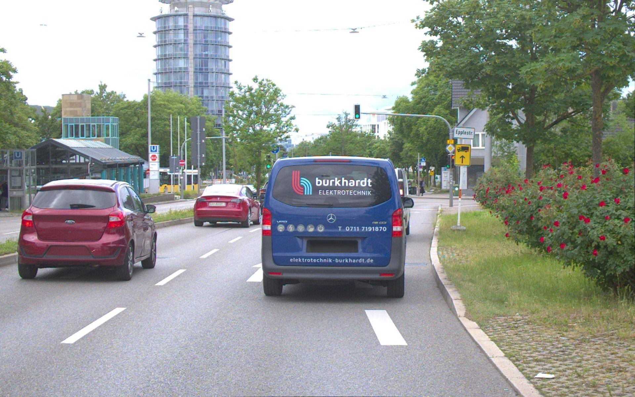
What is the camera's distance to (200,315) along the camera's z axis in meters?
13.1

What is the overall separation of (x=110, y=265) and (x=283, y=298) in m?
2.84

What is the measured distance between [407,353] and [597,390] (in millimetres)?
2423

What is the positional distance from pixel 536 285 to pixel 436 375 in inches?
216

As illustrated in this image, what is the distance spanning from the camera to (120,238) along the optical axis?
53.1 feet

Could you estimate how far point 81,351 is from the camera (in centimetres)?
1021

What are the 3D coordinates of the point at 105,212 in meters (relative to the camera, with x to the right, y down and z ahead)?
(-3.02, 0.26, 16.28)

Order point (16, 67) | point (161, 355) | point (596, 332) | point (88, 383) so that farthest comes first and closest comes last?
point (16, 67) → point (596, 332) → point (161, 355) → point (88, 383)

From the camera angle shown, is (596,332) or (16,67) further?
(16,67)

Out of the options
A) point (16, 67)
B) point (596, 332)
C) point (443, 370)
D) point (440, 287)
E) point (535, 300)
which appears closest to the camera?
point (443, 370)

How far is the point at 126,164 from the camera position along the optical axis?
79.5m

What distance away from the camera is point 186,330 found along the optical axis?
11.7 meters

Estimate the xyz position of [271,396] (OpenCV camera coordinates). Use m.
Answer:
(-0.32, 1.46, 8.27)

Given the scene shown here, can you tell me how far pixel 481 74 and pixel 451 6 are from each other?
2.19 m

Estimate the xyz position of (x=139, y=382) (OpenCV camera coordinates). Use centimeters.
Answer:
(-137, 145, 879)

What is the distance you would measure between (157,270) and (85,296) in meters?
3.55

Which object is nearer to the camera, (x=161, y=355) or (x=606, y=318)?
(x=161, y=355)

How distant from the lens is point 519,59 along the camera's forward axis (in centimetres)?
2848

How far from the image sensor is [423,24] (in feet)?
101

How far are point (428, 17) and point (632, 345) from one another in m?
21.2

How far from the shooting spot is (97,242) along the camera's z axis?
52.8 feet

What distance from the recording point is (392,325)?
12.5 metres

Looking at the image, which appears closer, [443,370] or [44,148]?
[443,370]
